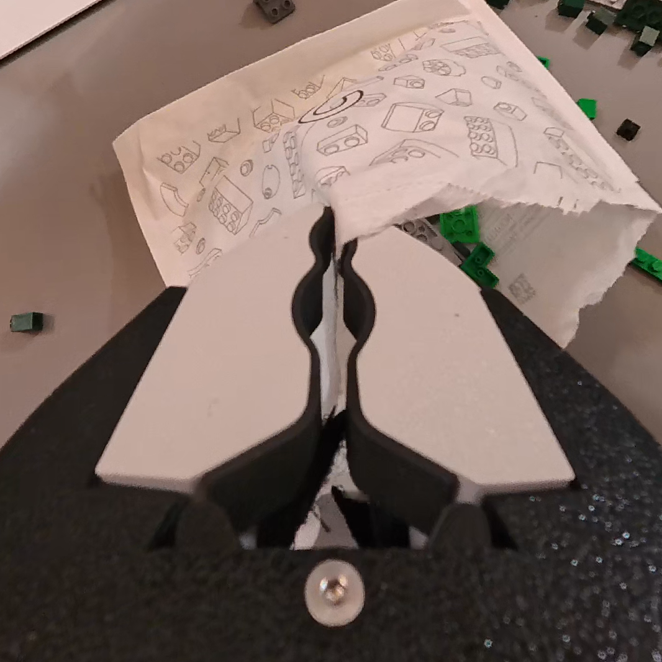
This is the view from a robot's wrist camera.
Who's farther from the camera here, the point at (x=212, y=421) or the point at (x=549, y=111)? The point at (x=549, y=111).
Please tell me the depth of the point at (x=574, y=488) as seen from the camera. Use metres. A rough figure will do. 0.07 m.
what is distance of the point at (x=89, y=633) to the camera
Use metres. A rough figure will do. 0.05 m.
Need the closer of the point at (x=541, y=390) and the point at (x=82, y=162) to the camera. The point at (x=541, y=390).
